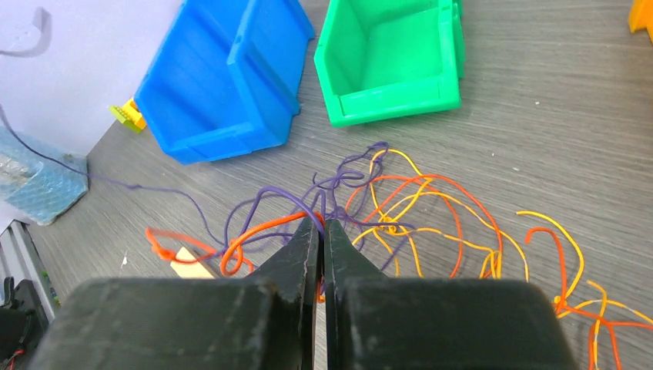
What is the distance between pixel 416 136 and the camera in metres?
0.31

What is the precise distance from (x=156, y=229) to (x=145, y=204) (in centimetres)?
5.9

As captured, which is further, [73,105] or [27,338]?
[73,105]

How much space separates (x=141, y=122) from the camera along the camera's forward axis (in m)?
0.57

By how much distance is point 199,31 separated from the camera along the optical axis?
45.6 centimetres

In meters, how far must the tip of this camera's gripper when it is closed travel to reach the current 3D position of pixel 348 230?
0.15

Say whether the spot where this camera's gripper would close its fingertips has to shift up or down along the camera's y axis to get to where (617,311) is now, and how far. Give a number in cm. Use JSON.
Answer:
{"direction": "down", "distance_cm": 5.6}

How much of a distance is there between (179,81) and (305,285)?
0.41 metres

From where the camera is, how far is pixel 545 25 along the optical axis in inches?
11.95

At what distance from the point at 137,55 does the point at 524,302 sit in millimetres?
838

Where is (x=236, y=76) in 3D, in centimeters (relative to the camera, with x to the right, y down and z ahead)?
(-8.7, -10.3, 31.1)

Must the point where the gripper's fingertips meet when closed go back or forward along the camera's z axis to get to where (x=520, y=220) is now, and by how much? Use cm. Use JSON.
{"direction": "forward", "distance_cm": 8.8}

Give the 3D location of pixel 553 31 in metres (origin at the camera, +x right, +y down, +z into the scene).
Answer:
(0.203, -0.140, 0.297)

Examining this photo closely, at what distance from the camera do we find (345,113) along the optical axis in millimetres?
316

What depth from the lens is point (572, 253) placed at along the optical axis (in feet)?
0.70

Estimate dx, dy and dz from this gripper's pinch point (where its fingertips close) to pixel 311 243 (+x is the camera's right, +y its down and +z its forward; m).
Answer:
(-0.002, 0.002, -0.041)

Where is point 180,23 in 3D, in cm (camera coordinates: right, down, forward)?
(-19.2, -21.1, 42.9)

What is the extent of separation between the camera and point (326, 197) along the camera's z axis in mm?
323

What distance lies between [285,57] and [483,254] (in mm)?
305

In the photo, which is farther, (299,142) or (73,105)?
(73,105)

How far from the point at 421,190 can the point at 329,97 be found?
0.398 feet

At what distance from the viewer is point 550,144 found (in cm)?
25.1

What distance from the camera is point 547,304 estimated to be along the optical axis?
34mm

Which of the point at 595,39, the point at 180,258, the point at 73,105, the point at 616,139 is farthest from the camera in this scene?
the point at 73,105

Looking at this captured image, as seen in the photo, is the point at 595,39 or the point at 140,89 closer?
the point at 595,39

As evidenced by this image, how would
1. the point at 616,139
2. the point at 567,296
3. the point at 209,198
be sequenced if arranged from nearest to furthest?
1. the point at 567,296
2. the point at 616,139
3. the point at 209,198

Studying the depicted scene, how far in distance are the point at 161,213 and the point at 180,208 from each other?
0.04m
